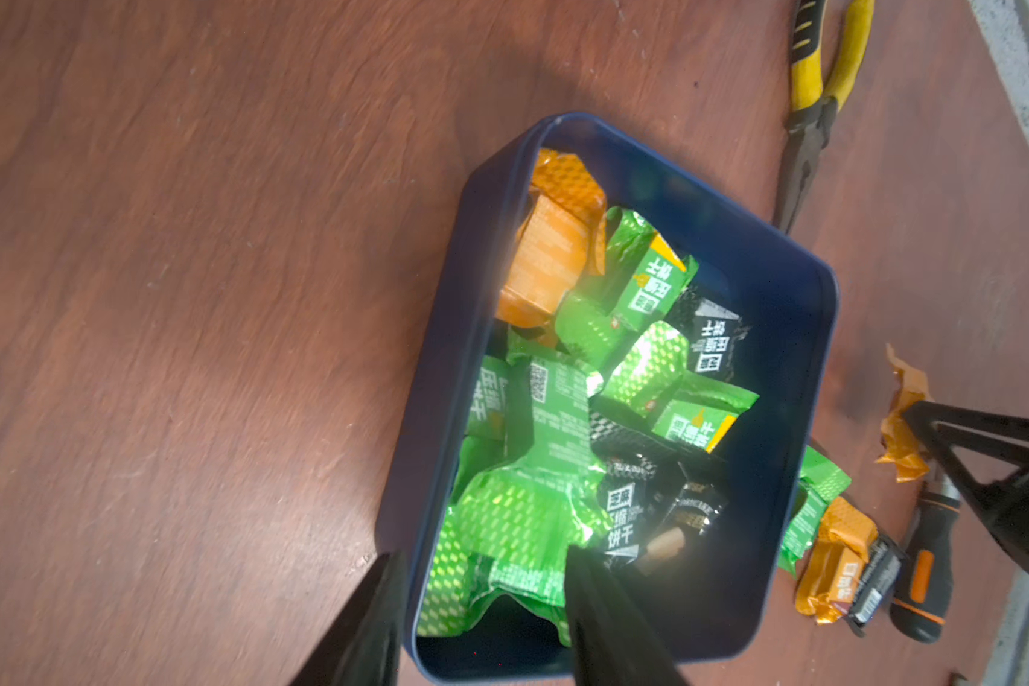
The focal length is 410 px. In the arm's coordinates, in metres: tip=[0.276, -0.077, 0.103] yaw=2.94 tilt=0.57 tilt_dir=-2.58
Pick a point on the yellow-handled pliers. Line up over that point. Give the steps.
Yellow-handled pliers: at (818, 101)
Spot straight below the gripper: (442, 492)
Gap right in the image ≈ 0.258 m
Gap up in the image ≈ 0.169 m
Image right, in the arm's axes = (cos(yaw), sin(yaw)) = (cos(2.94), sin(2.94)) = (-0.980, 0.200)
Image up, in the arm's axes = (-sin(yaw), cos(yaw)) = (-0.200, -0.980)
Move = gap right · image right + gap up · image up = 0.258 · (-0.980, 0.200) + 0.169 · (-0.200, -0.980) = (-0.287, -0.114) m
Goal = tip + move = (0.276, -0.077) + (-0.287, -0.114) = (-0.011, -0.191) m
Length of the move = √((-0.287)² + (-0.114)²) = 0.309 m
Lined up to begin with (within 0.02 m)? 0.309 ≥ 0.02, so no
